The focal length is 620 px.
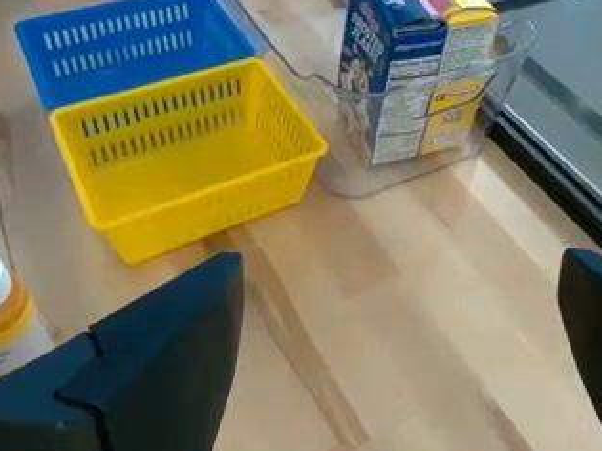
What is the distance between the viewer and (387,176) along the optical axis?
463mm

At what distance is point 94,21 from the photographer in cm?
50.0

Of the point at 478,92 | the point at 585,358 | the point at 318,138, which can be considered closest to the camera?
the point at 585,358

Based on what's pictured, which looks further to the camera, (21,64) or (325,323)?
(21,64)

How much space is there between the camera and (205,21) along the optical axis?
528mm

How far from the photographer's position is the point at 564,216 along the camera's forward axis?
445mm

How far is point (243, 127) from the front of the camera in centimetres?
48.6

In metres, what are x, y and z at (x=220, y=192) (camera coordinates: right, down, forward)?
(-0.047, -0.021, 0.382)

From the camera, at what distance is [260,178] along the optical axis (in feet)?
1.28

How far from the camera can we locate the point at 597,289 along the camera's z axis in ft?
0.30

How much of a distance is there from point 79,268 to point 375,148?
215mm

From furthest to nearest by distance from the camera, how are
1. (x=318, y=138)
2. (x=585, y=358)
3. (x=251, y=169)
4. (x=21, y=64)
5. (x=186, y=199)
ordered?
(x=21, y=64) > (x=251, y=169) > (x=318, y=138) > (x=186, y=199) > (x=585, y=358)

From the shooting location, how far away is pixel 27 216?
0.43 metres

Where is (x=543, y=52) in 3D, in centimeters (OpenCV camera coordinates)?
(84.8, -60.3, 206.5)

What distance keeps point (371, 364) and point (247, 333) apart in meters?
0.08

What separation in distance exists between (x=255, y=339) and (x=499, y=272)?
168mm

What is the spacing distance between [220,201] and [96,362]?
324 mm

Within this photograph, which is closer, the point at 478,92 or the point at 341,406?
the point at 341,406

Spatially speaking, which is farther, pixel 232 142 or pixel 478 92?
pixel 232 142

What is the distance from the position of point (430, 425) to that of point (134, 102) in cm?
28.4

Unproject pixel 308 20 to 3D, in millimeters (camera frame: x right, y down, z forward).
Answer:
(8, -201, 598)

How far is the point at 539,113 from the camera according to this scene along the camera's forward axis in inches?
72.75

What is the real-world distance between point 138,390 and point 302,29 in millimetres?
559
